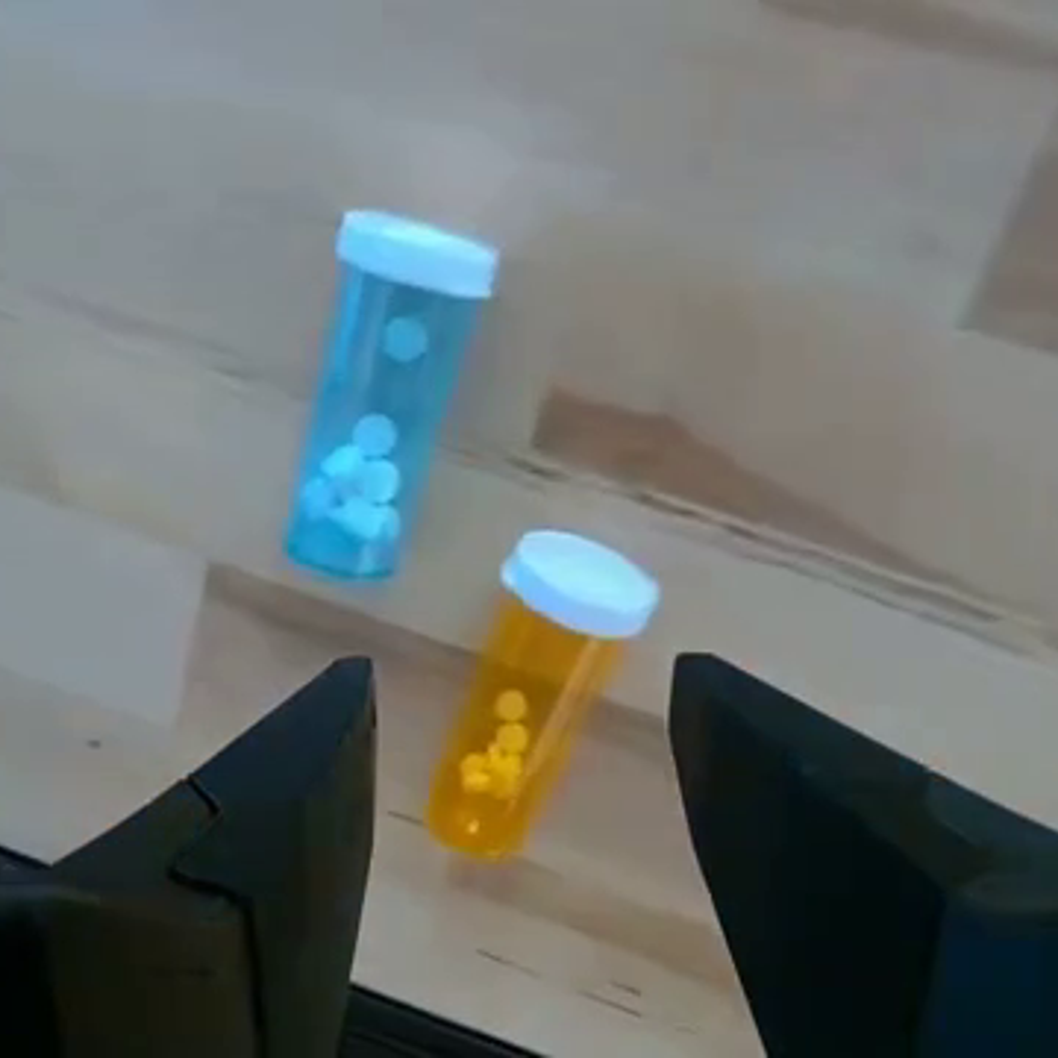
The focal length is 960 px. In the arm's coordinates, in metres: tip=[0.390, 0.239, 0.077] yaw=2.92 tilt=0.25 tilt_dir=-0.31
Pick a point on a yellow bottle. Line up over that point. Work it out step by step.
Yellow bottle: at (583, 598)
Going straight down, the gripper lands at: (606, 494)
Offset right in the image ≈ -0.001 m
Offset up in the image ≈ -0.013 m
Image right, in the arm's axes = (cos(yaw), sin(yaw)) = (cos(2.92), sin(2.92)) = (-0.976, 0.220)
Image up, in the arm's axes = (-sin(yaw), cos(yaw)) = (-0.220, -0.976)
Move = offset right × image right + offset up × image up = -0.001 × (-0.976, 0.220) + (-0.013) × (-0.220, -0.976) = (0.004, 0.012) m
Target = tip + move = (0.390, 0.239) + (0.004, 0.012) = (0.394, 0.251) m
Length of the move = √(0.004² + 0.012²) = 0.013 m
Already lined up (within 0.02 m)? 0.013 < 0.02, so yes
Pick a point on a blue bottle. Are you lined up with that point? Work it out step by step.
Blue bottle: at (418, 268)
Going straight down, the gripper lands at: (606, 494)
Offset right in the image ≈ -0.031 m
Offset up in the image ≈ 0.042 m
Image right, in the arm's axes = (cos(yaw), sin(yaw)) = (cos(2.92), sin(2.92)) = (-0.976, 0.220)
Image up, in the arm's axes = (-sin(yaw), cos(yaw)) = (-0.220, -0.976)
Move = offset right × image right + offset up × image up = -0.031 × (-0.976, 0.220) + 0.042 × (-0.220, -0.976) = (0.021, -0.048) m
Target = tip + move = (0.390, 0.239) + (0.021, -0.048) = (0.411, 0.191) m
Length of the move = √(0.021² + (-0.048)²) = 0.052 m
Lined up (within 0.02 m)? 0.052 ≥ 0.02, so no
